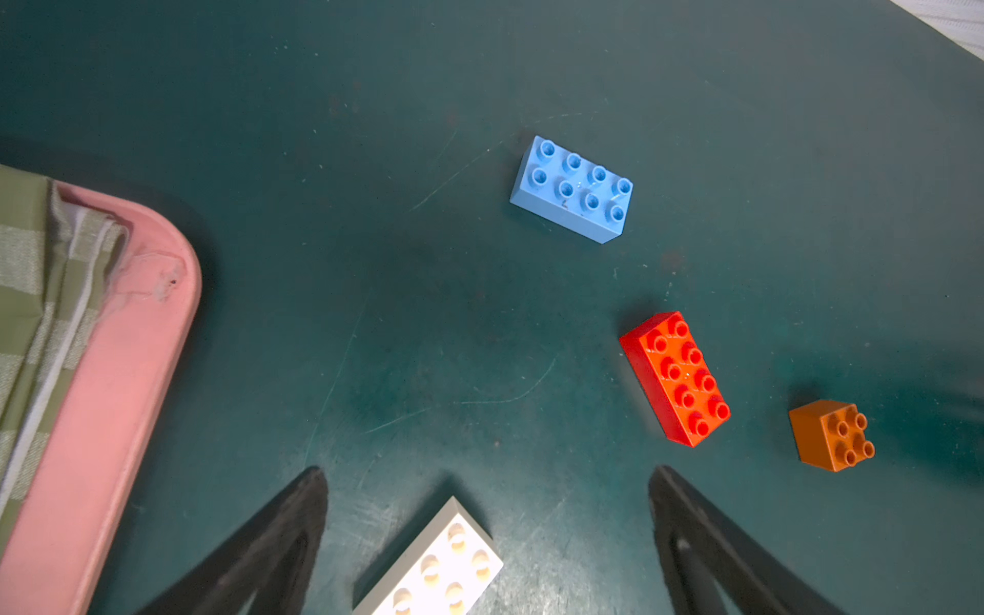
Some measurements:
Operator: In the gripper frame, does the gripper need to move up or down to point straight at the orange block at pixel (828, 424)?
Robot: Down.
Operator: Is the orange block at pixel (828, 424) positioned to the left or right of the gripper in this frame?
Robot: Right.
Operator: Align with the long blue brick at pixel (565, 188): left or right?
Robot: Right.
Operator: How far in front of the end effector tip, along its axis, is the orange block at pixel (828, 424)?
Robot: ~9.2 centimeters.
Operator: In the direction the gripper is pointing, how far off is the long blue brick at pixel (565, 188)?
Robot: ~13.0 centimeters.
